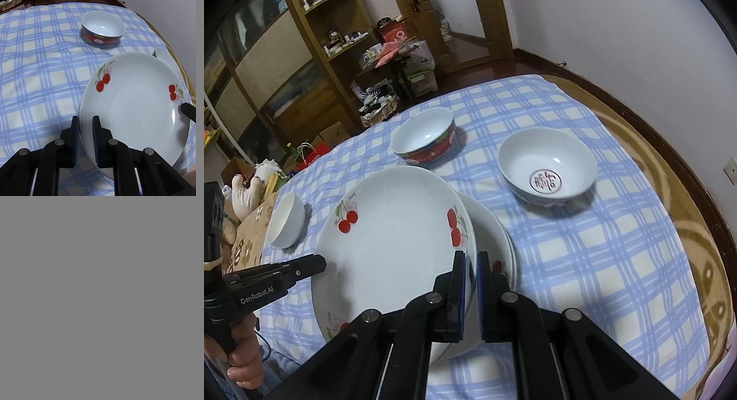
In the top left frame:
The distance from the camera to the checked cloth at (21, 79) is 18.3 cm.
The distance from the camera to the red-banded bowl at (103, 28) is 27.9 cm.
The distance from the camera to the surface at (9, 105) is 16.7 cm.
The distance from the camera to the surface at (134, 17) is 39.4 cm.
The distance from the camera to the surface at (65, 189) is 15.3 cm.
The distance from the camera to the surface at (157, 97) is 17.8 cm.
